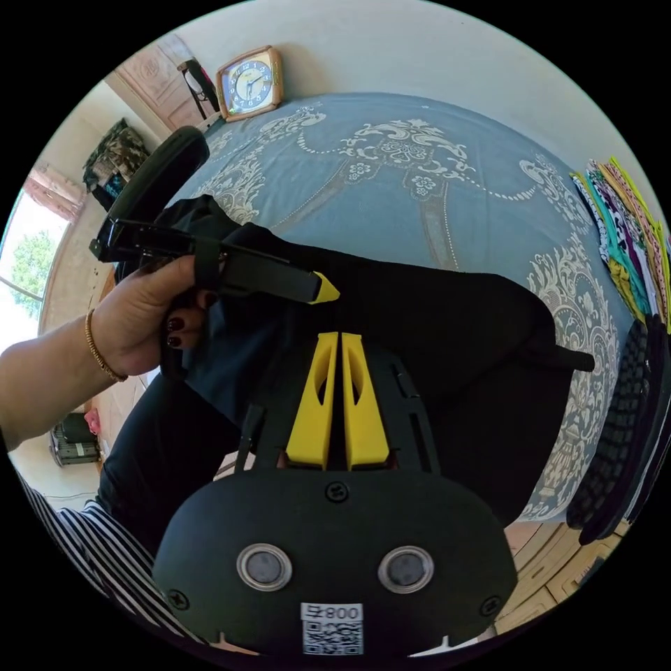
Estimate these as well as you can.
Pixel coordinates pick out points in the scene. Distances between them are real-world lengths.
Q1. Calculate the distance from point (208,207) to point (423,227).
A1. 37.7 centimetres

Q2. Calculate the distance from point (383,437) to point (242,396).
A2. 17.4 centimetres

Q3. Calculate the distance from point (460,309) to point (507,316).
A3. 5.6 centimetres

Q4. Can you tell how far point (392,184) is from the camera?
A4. 22.3 centimetres

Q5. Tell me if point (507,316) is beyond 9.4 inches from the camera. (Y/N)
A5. N

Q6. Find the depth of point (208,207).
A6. 28.0 centimetres

